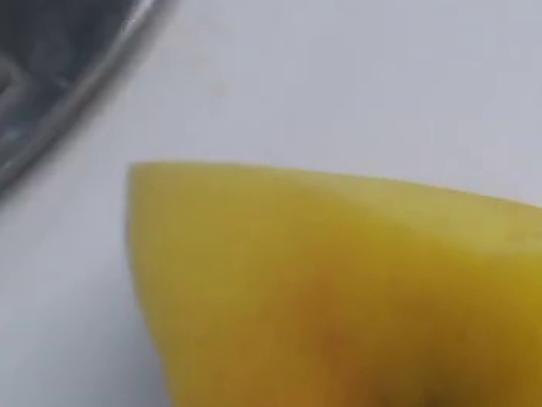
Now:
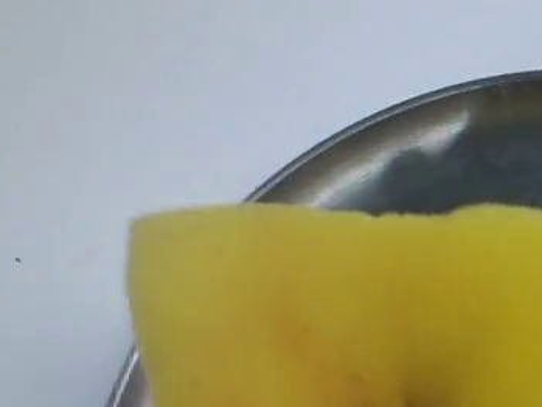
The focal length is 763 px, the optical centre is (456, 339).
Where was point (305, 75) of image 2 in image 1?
out of view
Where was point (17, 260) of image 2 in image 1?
out of view
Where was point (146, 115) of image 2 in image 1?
out of view
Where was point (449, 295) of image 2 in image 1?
moved
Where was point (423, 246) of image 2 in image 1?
moved
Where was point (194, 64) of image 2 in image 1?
out of view
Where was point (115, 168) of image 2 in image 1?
out of view
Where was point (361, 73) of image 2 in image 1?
out of view
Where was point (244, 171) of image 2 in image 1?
out of view
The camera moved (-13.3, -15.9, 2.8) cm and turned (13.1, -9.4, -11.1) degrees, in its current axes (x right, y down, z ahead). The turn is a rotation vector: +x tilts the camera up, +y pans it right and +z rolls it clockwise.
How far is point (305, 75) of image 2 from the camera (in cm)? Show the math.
In image 1: out of view, so can't triangulate
Depth by eye ≈ 29.4 cm
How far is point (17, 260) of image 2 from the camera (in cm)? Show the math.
In image 1: out of view, so can't triangulate
Depth by eye ≈ 29.2 cm
